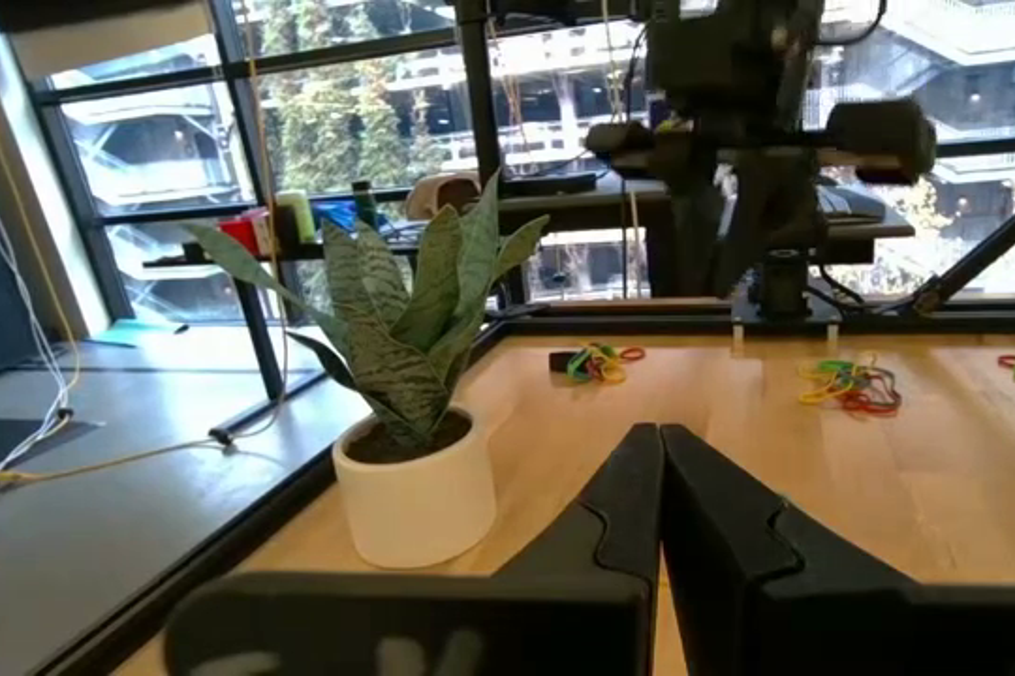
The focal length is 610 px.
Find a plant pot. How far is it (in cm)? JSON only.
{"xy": [420, 504], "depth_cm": 37.3}
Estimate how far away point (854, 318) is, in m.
0.709
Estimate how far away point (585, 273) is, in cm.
239.8
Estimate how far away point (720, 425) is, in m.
0.526
